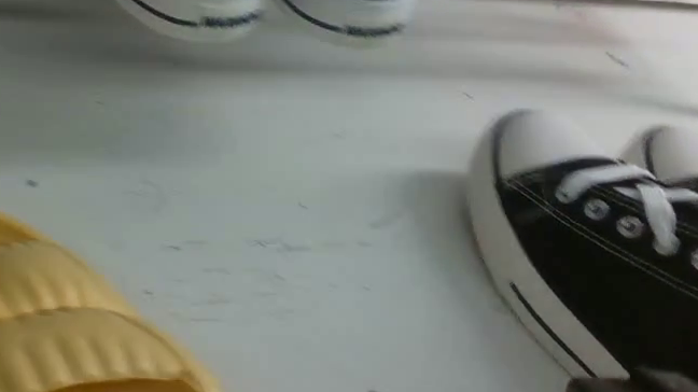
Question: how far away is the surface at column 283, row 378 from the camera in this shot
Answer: 385 mm

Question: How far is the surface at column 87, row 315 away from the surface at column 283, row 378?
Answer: 110 mm

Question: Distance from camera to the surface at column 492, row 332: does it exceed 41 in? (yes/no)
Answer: no

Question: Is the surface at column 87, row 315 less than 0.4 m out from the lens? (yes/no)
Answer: yes

